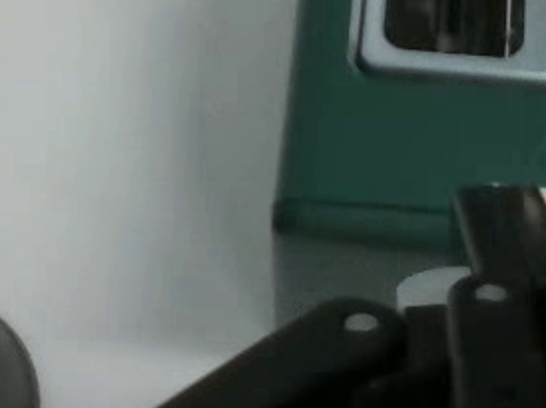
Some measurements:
Q: Okay, point (50,341) versus point (335,261): which one's closer to the camera?
A: point (335,261)
Q: Need depth of point (317,192) from the camera. Report lengths in centimetres.
A: 29.4 centimeters
Q: Find the difference in distance from the camera, point (132,311) versus point (357,32). Report lengths in centimetres.
A: 14.6 centimeters
Q: Depth estimate for point (351,321), please. Report lengths in centimetres.
A: 14.6 centimeters
Q: How far away does point (232,46) sit from the point where this was shot, in centimetres?
A: 48.8 centimeters
Q: How far apart, point to point, are point (132,311) and point (357,32), in centimetres?
A: 18.4 centimeters
Q: Point (351,321) from point (232,46), distance, in centimetres?
A: 35.2 centimeters
